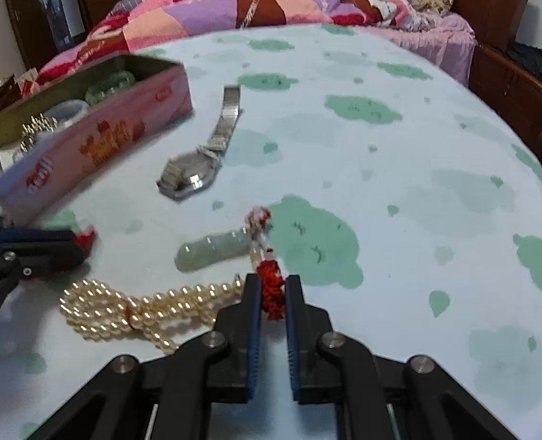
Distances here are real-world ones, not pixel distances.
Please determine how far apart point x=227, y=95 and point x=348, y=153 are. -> about 120 mm
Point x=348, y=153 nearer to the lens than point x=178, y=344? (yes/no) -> no
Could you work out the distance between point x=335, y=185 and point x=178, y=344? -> about 129 mm
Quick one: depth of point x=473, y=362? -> about 97 mm
